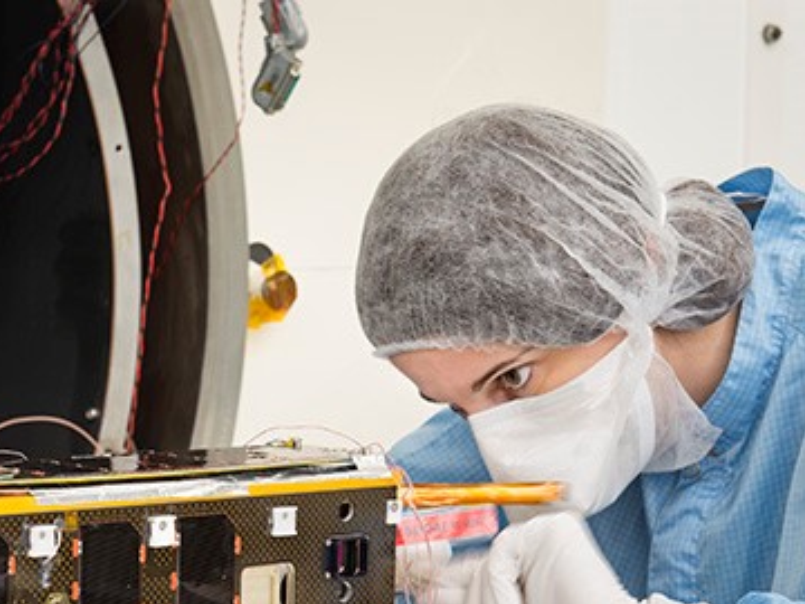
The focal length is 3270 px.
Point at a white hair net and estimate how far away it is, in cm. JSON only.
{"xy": [540, 240], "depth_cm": 199.1}
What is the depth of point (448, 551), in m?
2.105
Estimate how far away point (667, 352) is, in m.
2.124
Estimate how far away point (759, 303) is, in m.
2.123
